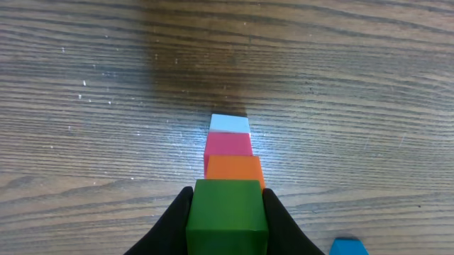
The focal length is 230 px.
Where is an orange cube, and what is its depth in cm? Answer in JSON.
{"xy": [229, 167], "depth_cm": 11.2}
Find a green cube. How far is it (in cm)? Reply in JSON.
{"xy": [228, 226], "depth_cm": 7.6}
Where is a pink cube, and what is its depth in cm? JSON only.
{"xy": [225, 144], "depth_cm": 13.3}
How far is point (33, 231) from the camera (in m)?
0.214
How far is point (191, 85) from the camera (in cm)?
15.8
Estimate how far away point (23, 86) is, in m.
0.158
